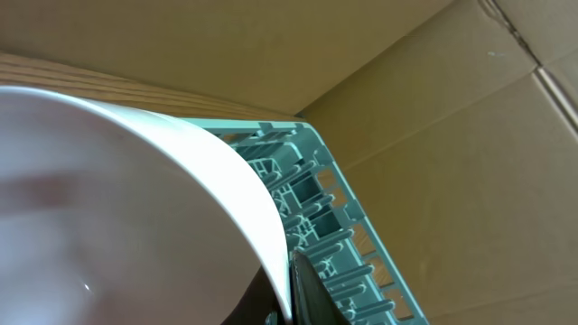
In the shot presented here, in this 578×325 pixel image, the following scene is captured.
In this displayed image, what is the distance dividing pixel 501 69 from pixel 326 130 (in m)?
0.351

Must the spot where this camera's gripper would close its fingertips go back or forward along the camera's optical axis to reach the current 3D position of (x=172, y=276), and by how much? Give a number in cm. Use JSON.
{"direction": "forward", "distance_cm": 3.4}

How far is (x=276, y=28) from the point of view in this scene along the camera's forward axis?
38.3 cm

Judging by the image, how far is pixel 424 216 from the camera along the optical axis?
1.994ft

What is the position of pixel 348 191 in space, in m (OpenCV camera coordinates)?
(0.089, 0.044, 0.425)

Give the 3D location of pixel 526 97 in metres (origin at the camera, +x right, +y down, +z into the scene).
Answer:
(0.424, -0.112, 0.513)

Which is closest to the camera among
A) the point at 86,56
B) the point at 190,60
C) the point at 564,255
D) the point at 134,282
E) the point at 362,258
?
the point at 134,282

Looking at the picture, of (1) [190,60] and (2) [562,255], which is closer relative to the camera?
(1) [190,60]

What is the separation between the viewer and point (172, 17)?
0.290m

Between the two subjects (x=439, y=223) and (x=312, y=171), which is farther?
(x=439, y=223)

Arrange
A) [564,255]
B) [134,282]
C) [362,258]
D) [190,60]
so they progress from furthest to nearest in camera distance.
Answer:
[564,255]
[362,258]
[190,60]
[134,282]

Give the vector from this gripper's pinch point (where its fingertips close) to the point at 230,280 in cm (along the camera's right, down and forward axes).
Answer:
(-2.3, 1.4, 2.6)

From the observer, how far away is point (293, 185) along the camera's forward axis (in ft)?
1.493

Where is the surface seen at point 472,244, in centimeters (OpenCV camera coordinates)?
(36.5, 16.2, 56.9)

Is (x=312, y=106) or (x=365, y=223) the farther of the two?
(x=312, y=106)

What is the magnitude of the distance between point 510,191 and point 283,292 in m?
0.626

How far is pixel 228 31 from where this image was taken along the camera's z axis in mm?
346

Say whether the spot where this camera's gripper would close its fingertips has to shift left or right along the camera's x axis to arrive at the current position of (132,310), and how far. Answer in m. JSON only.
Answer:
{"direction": "left", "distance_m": 0.069}

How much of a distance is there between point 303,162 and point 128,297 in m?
0.335

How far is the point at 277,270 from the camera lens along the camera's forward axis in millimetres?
71

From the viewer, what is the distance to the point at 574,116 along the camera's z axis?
48.5 cm

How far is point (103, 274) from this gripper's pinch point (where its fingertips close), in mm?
87

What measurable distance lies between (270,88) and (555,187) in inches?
20.68

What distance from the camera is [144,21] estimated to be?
0.914ft

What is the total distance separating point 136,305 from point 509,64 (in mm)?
652

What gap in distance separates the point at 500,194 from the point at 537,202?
55 millimetres

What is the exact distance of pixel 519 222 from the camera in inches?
20.95
